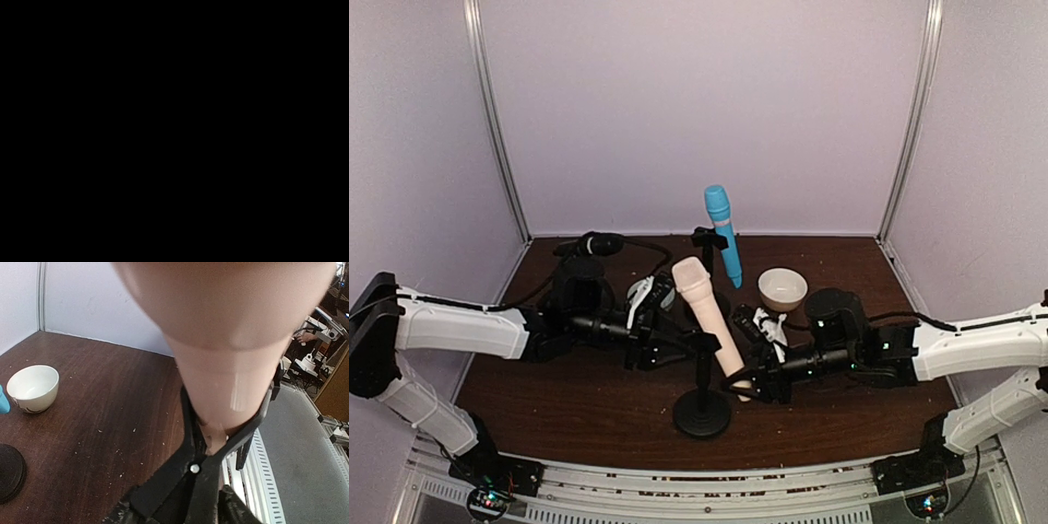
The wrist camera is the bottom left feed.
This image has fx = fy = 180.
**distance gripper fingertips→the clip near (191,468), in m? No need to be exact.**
0.02 metres from the fingertips.

